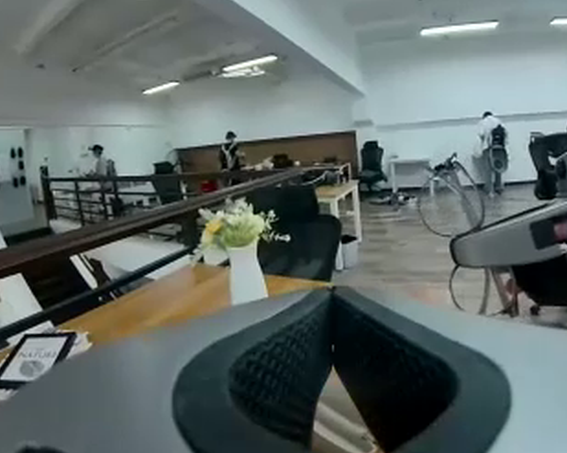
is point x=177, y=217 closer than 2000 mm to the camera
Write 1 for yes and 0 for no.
1
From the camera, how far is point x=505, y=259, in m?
About 0.167 m from the camera.
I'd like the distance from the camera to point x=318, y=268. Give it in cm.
The camera is 114.2 cm from point x=318, y=268.
